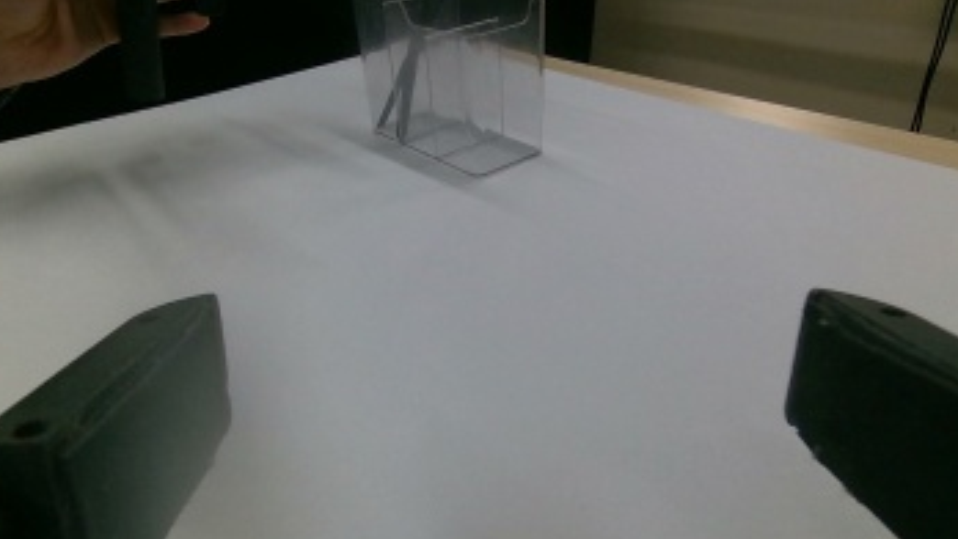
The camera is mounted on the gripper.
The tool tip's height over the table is 9 cm.
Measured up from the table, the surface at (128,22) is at 10 cm.
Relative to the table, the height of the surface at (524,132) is 2 cm.
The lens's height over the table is 16 cm.
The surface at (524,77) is 5 cm above the table.
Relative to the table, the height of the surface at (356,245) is 0 cm.
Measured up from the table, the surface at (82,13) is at 10 cm.
